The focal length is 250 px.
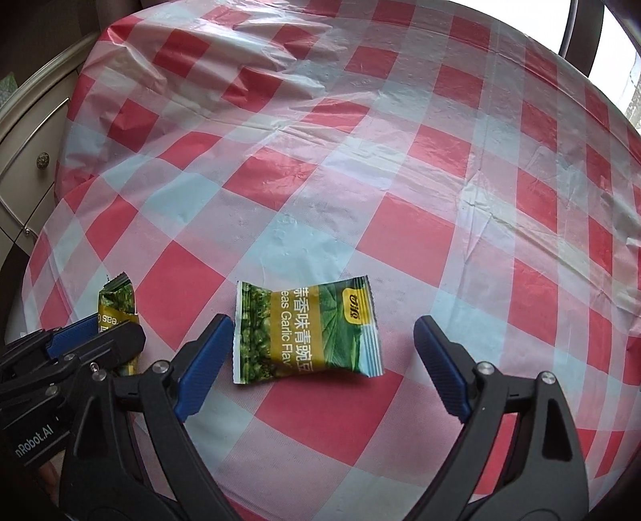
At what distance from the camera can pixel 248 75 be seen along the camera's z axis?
234mm

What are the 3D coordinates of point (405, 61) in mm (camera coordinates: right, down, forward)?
(99, -232, 227)

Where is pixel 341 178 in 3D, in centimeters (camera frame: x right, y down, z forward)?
(1.2, -5.3, 17.8)

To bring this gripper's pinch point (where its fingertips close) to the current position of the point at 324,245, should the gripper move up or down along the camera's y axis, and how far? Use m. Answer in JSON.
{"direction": "up", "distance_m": 0.039}

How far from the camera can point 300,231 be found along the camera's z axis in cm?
15.3

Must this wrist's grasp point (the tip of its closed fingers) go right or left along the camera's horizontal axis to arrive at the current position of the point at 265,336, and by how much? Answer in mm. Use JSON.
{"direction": "left", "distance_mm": 28}

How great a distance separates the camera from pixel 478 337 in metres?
0.117

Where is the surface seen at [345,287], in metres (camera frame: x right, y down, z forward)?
(0.011, 0.020, 0.125)

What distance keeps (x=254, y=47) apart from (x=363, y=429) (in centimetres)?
37.5

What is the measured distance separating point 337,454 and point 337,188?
0.165 meters

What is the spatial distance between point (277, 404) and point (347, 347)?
0.046 metres

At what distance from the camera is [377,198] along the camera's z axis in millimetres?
168

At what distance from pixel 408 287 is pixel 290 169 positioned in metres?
0.122

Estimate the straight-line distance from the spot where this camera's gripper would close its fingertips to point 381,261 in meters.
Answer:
0.046

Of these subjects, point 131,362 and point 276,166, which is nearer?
point 131,362

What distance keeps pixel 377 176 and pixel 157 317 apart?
182 millimetres

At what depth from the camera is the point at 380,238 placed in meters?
0.151

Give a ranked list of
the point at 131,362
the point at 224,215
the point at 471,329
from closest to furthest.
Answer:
1. the point at 131,362
2. the point at 471,329
3. the point at 224,215

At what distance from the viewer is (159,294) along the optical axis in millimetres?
130

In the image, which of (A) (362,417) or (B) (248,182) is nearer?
(A) (362,417)

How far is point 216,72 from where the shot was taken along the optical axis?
0.714 feet

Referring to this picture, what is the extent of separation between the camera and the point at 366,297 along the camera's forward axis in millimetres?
122

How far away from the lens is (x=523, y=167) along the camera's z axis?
7.09 inches

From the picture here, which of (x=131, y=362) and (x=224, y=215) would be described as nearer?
(x=131, y=362)

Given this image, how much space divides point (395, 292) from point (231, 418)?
11.2cm

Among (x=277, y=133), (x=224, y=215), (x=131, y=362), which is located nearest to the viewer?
(x=131, y=362)

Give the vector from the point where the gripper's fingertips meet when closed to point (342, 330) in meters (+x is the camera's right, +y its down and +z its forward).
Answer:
(0.007, 0.002, -0.018)
